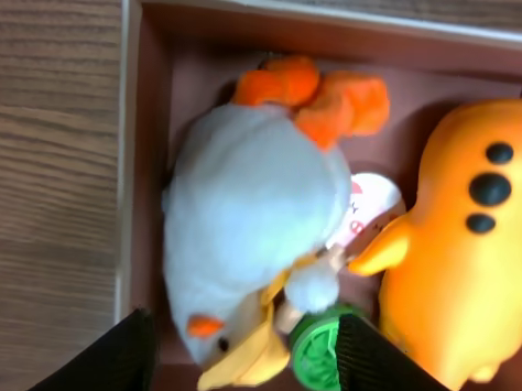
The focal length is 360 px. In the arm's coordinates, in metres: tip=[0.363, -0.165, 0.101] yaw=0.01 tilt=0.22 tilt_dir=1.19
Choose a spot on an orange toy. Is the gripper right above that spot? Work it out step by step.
Orange toy: at (478, 274)
Spot straight below the gripper: (237, 267)
Error right in the image ≈ 0.104 m
Error up in the image ≈ -0.012 m
Image right, in the arm's axes = (cos(yaw), sin(yaw)) = (cos(0.01), sin(0.01)) = (1.000, 0.010)
Image up, in the arm's axes = (-sin(yaw), cos(yaw)) = (-0.010, 1.000)
Move = error right × image right + error up × image up = 0.104 × (1.000, 0.010) + (-0.012) × (-0.010, 1.000) = (0.104, -0.011) m
New position = tip + move = (0.363, -0.165) + (0.104, -0.011) = (0.467, -0.176) m
Length of the move = √(0.104² + (-0.011)²) = 0.105 m
Lined up (within 0.02 m)? 0.105 ≥ 0.02, so no
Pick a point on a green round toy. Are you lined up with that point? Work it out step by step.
Green round toy: at (314, 335)
Spot straight below the gripper: (237, 267)
Error right in the image ≈ 0.045 m
Error up in the image ≈ -0.064 m
Image right, in the arm's axes = (cos(yaw), sin(yaw)) = (cos(0.01), sin(0.01)) = (1.000, 0.010)
Image up, in the arm's axes = (-sin(yaw), cos(yaw)) = (-0.010, 1.000)
Move = error right × image right + error up × image up = 0.045 × (1.000, 0.010) + (-0.064) × (-0.010, 1.000) = (0.046, -0.064) m
New position = tip + move = (0.363, -0.165) + (0.046, -0.064) = (0.409, -0.229) m
Length of the move = √(0.046² + (-0.064)²) = 0.079 m
Lined up (within 0.02 m)? 0.079 ≥ 0.02, so no
